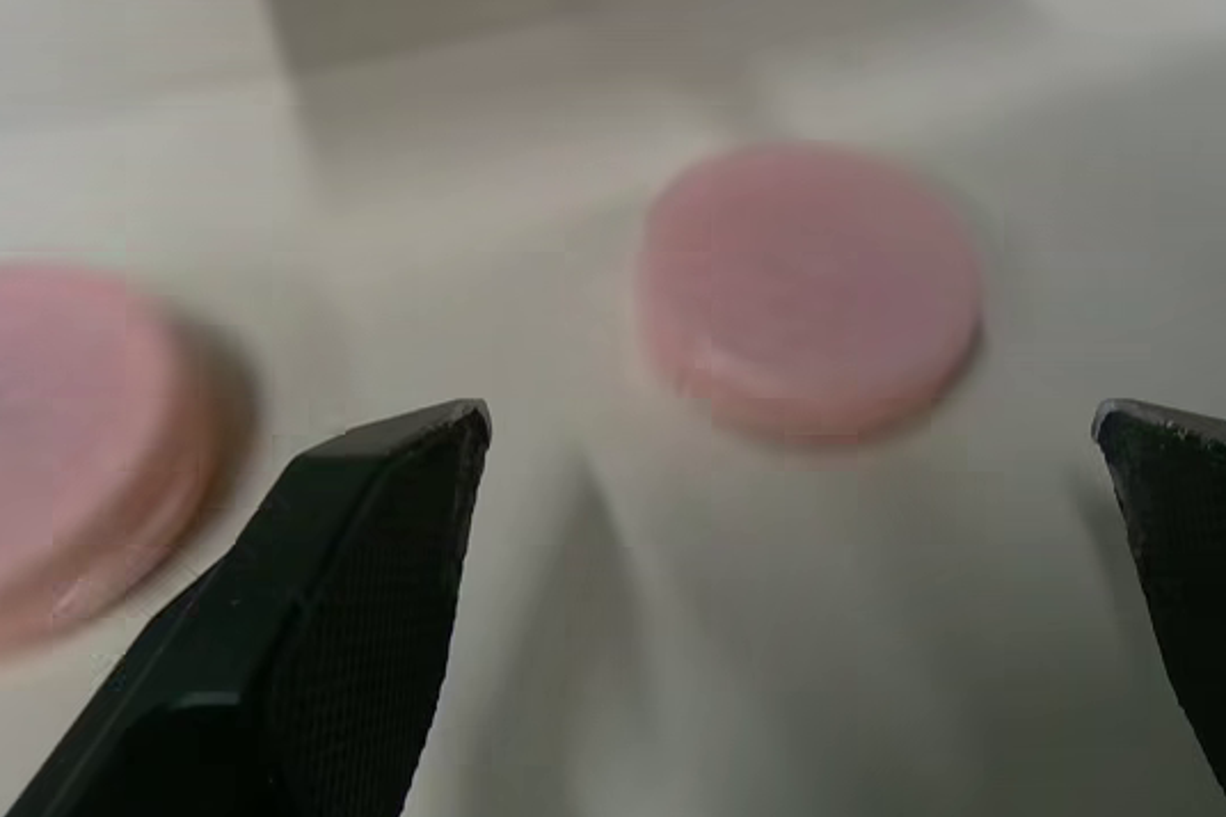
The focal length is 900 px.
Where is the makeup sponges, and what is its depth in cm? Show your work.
Position in the image: (808, 289)
Edge pixels: (637, 295), (982, 295)
Apparent size = 982 - 637 = 345 px
True size: about 5.3 cm
Distance = focal length * true size / apparent size = 900 * 5.3 / 345 = 13.8 cm
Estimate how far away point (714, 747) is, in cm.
10.6
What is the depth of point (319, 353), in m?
0.134
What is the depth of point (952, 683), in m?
0.110
